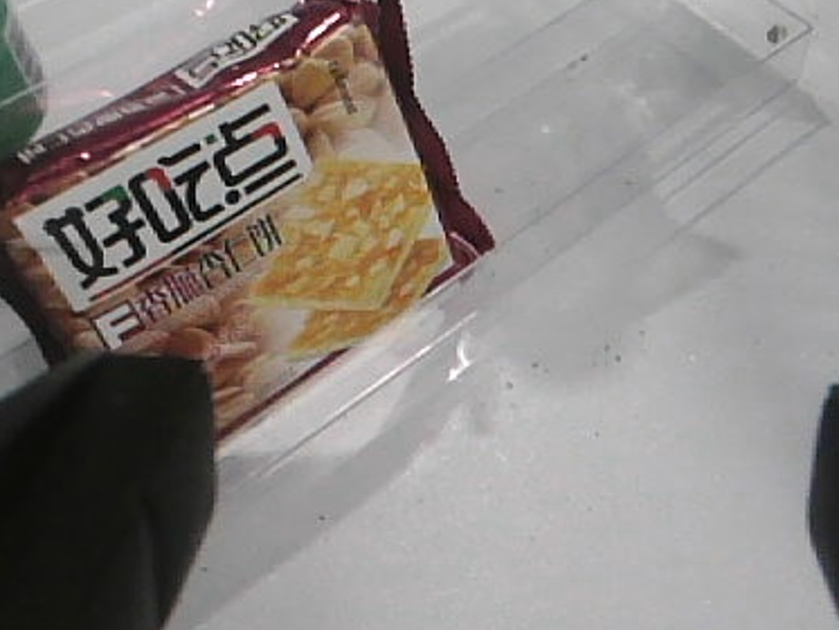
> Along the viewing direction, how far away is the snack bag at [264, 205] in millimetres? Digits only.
331
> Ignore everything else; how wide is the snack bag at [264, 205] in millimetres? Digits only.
136
